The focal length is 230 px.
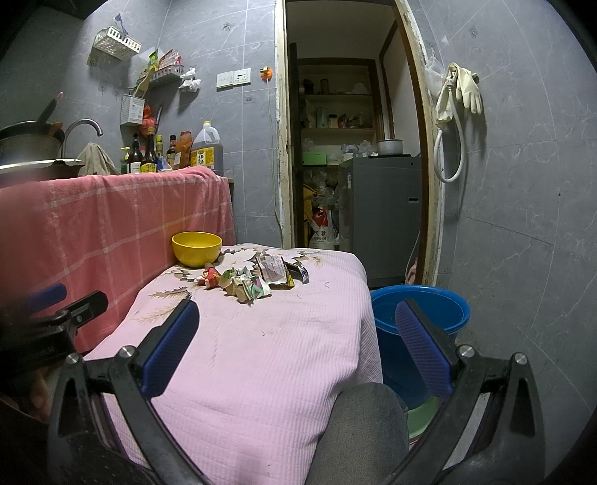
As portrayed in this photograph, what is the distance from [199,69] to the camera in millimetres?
861

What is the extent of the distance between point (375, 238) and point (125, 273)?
1.278 metres

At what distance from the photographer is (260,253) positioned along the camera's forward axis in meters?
0.585

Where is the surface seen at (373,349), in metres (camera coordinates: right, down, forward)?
(0.122, 0.173, 0.310)

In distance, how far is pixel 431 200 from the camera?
36.72 inches

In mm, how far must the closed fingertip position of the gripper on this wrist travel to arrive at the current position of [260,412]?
143

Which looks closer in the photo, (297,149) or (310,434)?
(310,434)

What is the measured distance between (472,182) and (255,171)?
0.958m

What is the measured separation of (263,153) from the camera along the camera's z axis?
940 mm

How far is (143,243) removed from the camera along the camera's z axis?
1.394 ft

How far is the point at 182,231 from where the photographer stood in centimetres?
59.7

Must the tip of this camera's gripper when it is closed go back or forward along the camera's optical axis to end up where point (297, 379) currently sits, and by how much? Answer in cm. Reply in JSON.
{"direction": "forward", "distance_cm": 9.0}

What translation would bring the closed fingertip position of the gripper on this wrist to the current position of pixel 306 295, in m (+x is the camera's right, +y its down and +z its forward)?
(0.021, 0.062, 0.254)

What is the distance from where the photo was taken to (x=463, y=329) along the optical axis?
781 millimetres

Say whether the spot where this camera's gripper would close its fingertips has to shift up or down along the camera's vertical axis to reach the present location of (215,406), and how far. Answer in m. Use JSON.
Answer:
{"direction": "down", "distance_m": 0.131}

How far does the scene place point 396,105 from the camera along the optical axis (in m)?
1.579

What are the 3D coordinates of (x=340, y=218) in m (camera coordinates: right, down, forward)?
(0.357, -0.148, 1.728)

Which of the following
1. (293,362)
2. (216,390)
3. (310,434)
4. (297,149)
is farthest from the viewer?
(297,149)

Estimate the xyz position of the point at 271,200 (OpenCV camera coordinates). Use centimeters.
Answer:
(-9.7, -16.1, 98.1)

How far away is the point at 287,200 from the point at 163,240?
1.922 feet

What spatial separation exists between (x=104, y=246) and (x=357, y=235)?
1258mm

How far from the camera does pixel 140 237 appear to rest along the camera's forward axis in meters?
0.415

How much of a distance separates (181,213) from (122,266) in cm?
25.4

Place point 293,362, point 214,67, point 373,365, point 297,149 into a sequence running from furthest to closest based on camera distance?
1. point 297,149
2. point 214,67
3. point 373,365
4. point 293,362

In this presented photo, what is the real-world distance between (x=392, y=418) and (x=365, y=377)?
0.388 ft

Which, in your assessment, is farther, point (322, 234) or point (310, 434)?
point (322, 234)

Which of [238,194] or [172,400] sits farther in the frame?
[238,194]
